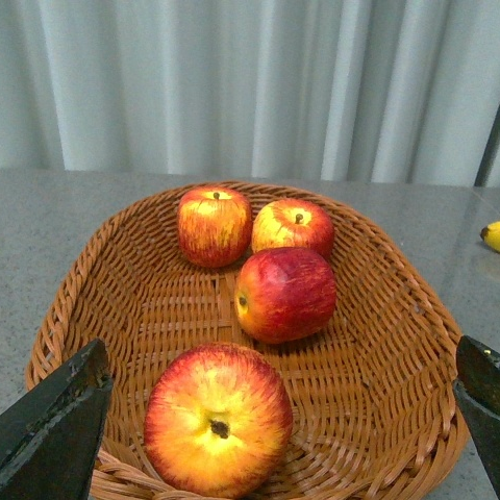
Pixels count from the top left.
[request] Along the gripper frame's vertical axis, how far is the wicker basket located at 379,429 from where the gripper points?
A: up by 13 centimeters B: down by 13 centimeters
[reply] B
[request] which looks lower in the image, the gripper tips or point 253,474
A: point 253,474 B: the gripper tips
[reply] A
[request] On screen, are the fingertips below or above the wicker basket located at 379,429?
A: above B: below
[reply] A
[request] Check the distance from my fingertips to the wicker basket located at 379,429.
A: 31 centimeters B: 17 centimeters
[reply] B
